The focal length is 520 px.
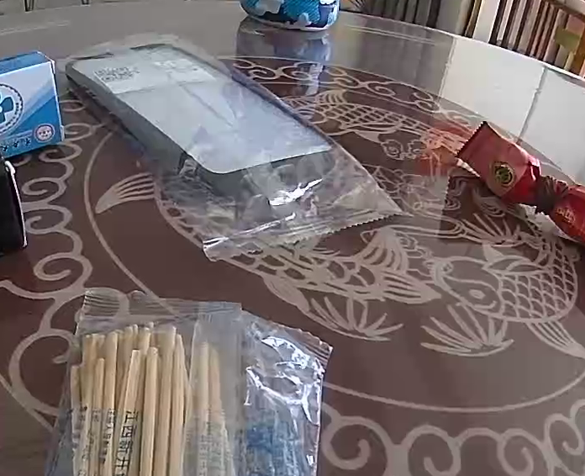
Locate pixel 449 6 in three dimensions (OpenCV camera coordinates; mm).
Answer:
(822, -1173, 2328)

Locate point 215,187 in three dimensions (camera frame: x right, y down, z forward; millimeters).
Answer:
(-29, -20, 205)

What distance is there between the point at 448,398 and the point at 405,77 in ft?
0.99

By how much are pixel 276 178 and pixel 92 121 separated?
10.6 centimetres

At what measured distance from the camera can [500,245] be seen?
231mm

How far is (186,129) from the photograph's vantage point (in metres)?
0.23

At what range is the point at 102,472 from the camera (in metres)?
0.09

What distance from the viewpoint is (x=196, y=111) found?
24.4 cm

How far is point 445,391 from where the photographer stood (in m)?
0.15

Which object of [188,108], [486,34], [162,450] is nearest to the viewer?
[162,450]

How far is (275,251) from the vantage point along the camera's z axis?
7.41 inches

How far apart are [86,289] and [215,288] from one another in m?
0.04

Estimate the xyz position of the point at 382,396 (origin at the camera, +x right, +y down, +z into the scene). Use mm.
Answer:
(28, 45, 148)

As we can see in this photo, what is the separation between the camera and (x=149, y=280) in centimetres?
16.5

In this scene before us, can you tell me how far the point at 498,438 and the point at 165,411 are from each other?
0.11m

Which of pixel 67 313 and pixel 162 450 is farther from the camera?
pixel 67 313

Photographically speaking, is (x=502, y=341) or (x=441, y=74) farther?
(x=441, y=74)

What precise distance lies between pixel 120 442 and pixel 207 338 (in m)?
0.03

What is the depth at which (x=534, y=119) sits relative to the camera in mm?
414

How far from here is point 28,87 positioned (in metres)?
0.20

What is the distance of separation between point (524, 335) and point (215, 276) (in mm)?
119

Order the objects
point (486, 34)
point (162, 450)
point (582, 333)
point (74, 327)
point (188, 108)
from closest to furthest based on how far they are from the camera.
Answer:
point (162, 450) < point (74, 327) < point (582, 333) < point (188, 108) < point (486, 34)

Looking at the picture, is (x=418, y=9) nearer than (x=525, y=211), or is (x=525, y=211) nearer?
(x=525, y=211)
